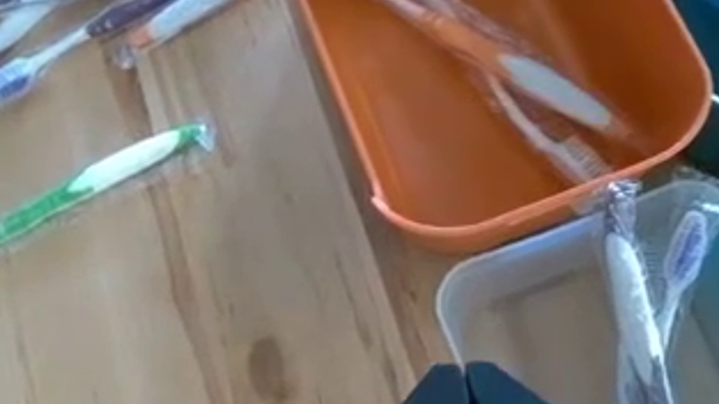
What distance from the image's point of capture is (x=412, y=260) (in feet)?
1.192

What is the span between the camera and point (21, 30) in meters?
0.423

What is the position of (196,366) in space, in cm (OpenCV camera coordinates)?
(-7.8, 7.9, 35.6)

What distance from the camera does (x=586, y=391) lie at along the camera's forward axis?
33.2cm

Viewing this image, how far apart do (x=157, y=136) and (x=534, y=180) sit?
0.194 metres

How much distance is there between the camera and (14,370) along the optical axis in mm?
365

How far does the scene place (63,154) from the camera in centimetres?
40.2

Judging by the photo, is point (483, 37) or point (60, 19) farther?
point (60, 19)

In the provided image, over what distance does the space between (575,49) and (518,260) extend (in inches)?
5.26

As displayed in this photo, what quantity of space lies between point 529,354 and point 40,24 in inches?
12.40

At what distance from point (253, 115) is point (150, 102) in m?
0.057

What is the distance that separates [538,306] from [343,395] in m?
0.101

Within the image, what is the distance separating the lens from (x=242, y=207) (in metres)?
0.382

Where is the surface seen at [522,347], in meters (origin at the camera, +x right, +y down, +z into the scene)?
(0.077, 0.068, 0.342)

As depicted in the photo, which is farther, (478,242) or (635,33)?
(635,33)

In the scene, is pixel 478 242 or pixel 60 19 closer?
pixel 478 242

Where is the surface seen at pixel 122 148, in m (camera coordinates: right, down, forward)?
(-0.123, -0.027, 0.400)

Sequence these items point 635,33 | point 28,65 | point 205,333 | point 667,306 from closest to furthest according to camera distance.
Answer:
point 667,306 → point 635,33 → point 205,333 → point 28,65

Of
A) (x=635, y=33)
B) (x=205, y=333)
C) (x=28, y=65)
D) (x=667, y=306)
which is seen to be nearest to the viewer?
(x=667, y=306)

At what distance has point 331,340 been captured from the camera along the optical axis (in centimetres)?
35.4

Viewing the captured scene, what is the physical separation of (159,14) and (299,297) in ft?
0.570

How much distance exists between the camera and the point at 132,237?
1.255 ft

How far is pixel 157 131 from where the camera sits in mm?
401
